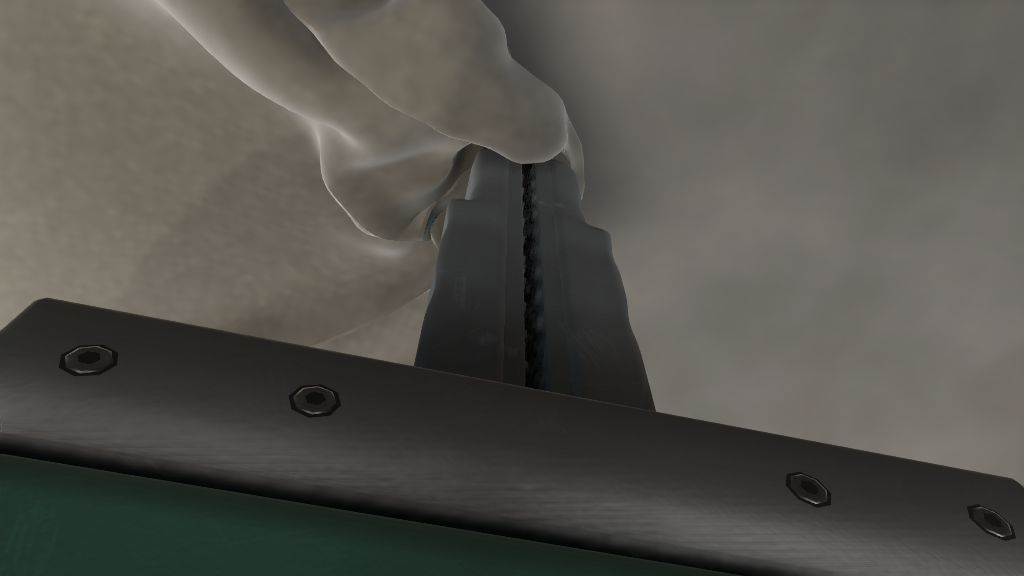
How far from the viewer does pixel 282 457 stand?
0.061m

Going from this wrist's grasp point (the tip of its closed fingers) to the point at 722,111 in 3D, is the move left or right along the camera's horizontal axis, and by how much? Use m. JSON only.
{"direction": "right", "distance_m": 0.052}

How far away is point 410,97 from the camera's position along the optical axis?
0.147 meters

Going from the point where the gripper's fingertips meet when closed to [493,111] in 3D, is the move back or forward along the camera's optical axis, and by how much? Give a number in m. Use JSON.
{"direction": "back", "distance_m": 0.030}

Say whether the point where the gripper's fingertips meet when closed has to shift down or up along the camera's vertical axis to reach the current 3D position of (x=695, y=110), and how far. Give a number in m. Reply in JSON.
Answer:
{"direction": "up", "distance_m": 0.022}

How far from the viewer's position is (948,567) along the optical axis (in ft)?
0.225

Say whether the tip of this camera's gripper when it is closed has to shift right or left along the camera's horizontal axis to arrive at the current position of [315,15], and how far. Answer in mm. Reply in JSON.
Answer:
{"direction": "left", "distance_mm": 43}

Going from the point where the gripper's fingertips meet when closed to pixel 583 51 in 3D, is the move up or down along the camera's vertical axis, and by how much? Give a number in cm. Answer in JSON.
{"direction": "up", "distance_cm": 3.4}

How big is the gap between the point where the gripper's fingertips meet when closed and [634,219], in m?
0.034

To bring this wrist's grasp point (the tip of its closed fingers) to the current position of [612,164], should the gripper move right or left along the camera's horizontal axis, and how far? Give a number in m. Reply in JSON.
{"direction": "right", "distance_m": 0.025}

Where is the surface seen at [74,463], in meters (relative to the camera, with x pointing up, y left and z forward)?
(-0.014, 0.036, 0.058)

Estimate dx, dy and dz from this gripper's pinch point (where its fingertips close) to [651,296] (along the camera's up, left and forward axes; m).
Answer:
(-0.026, -0.039, 0.023)

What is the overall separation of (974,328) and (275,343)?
0.212m

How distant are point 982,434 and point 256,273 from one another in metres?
0.232

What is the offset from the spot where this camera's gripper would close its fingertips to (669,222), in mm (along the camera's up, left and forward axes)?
(-5, -42, 12)

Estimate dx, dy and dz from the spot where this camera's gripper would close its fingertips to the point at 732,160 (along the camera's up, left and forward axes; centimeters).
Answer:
(1.0, -5.6, 0.3)

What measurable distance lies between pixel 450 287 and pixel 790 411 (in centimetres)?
15.6

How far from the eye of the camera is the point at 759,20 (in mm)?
170

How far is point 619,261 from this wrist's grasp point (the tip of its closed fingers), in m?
0.037

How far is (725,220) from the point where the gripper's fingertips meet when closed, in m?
0.058
